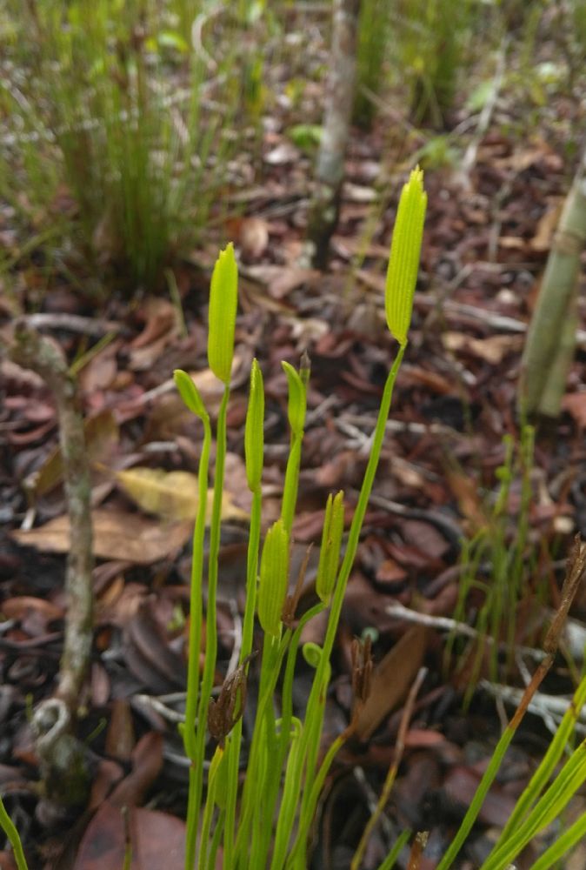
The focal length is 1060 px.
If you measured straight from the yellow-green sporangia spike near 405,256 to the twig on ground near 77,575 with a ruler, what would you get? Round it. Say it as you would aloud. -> Eighteen centimetres
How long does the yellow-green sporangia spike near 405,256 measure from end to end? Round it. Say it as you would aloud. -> Three centimetres
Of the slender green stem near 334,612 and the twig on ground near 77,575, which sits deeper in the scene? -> The twig on ground
